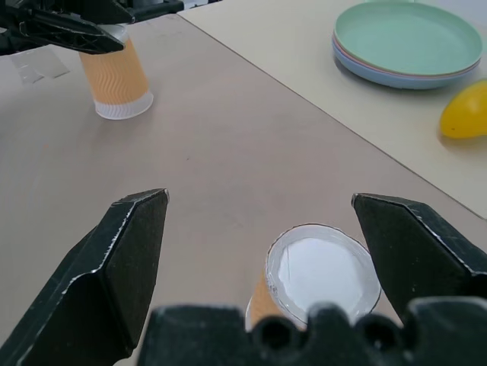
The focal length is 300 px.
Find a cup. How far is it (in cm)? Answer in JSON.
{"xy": [122, 95], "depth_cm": 33.7}
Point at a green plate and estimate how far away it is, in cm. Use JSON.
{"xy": [415, 38], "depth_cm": 44.1}
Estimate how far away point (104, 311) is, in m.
0.061
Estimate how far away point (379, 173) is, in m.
0.298
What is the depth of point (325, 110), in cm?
36.7
